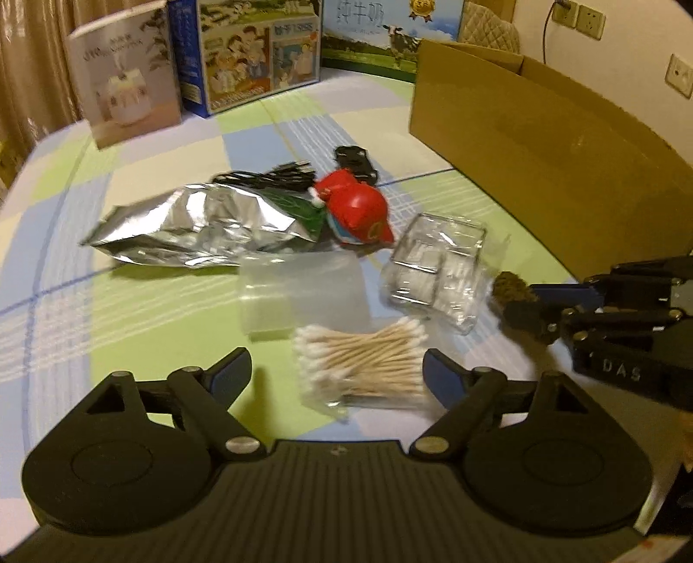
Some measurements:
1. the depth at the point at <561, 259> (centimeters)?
23.9 centimeters
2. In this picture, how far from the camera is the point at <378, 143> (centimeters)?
35.2 centimeters
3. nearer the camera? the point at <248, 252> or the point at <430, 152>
the point at <248, 252>
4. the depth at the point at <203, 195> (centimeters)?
21.3 centimeters
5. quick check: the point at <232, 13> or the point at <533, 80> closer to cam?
the point at <232, 13>
